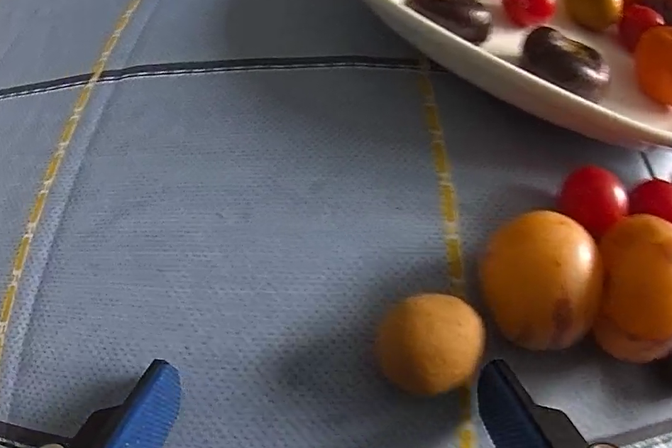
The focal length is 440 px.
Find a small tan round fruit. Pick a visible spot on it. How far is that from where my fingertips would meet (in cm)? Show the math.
Where the fingertips would meet: at (327, 366), depth ≈ 13.1 cm
Small tan round fruit: at (431, 343), depth ≈ 10.3 cm
Ahead = object depth − fingertip depth = 10.3 − 13.1 = -2.8 cm
Right of the fingertips ≈ 2.5 cm
Down from the fingertips ≈ -1.2 cm
Straight-line distance = √(ahead² + right² + down²) = √((-2.8)² + 2.5² + (-1.2)²) = 3.9 cm
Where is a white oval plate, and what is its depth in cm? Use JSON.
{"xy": [477, 69], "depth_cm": 13.9}
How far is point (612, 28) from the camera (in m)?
0.202
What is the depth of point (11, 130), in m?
0.165
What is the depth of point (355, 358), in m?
0.124
